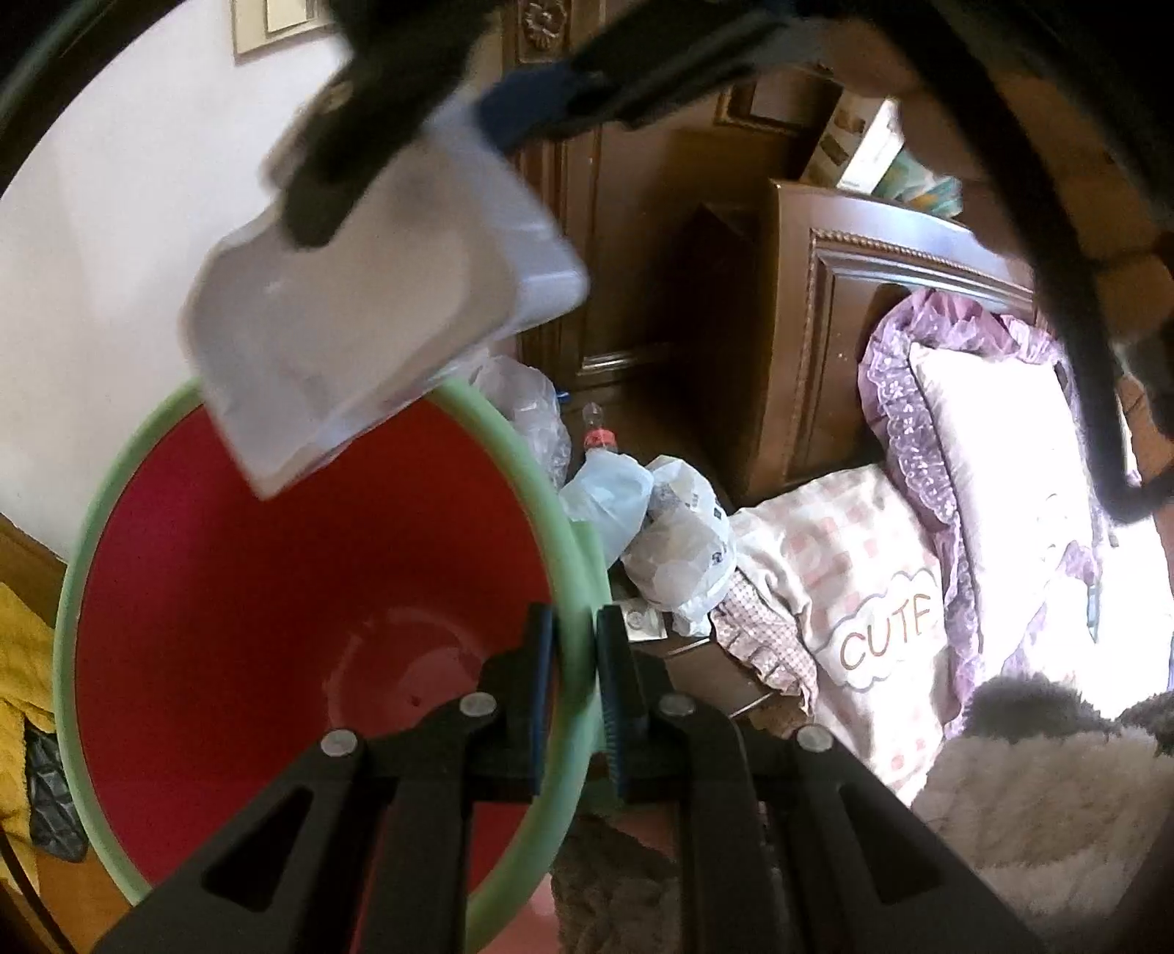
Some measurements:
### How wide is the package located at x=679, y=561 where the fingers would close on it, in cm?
8.0 cm.

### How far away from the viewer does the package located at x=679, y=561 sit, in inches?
12.6 in.

